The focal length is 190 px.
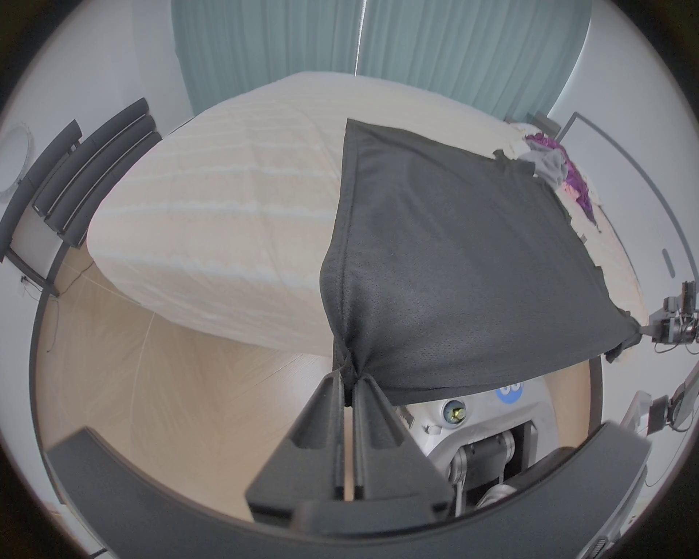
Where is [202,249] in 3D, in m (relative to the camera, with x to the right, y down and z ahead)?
(-0.158, -0.032, 0.172)

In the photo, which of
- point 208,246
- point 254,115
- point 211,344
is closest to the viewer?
point 208,246

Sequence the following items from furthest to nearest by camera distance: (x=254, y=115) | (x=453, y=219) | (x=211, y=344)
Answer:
(x=211, y=344), (x=254, y=115), (x=453, y=219)

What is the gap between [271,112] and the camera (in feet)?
1.13

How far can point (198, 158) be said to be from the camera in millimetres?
237

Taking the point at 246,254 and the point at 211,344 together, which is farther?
the point at 211,344

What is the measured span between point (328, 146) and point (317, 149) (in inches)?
0.84

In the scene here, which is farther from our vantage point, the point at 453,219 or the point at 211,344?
the point at 211,344

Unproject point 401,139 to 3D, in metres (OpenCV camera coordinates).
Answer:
(0.097, -0.257, 0.290)

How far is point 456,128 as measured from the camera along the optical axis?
0.43 m

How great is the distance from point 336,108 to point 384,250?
0.45 m

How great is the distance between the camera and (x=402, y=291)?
6.11 inches

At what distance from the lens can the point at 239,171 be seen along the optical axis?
0.22 meters

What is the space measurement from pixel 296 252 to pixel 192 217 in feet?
0.48

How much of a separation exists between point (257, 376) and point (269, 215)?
489 millimetres

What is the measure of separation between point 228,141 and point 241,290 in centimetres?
30.8

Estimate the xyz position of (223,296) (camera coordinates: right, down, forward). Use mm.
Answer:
(-145, 19, 194)

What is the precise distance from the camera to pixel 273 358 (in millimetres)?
508

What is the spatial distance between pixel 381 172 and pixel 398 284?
0.560ft

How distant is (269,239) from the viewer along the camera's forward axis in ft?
0.59

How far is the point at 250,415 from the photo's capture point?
429mm

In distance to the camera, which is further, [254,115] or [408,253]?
[254,115]

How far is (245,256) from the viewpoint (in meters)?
0.17
